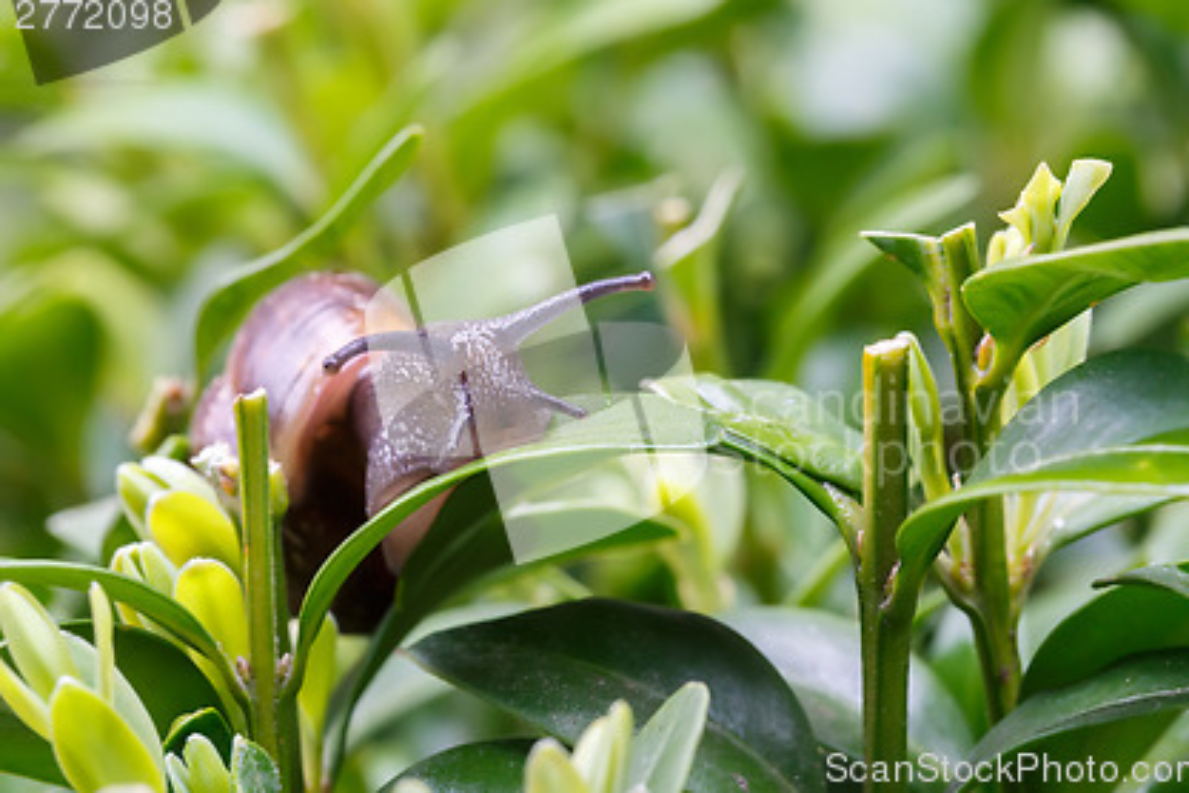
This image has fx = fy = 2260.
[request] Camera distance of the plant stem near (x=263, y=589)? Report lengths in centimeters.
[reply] 14.8 centimeters.
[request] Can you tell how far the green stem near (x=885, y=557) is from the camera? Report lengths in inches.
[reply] 5.6 inches.
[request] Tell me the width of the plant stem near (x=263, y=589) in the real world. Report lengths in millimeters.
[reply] 2 millimeters.
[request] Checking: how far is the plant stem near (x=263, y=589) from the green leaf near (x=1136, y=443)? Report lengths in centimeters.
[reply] 5.7 centimeters.
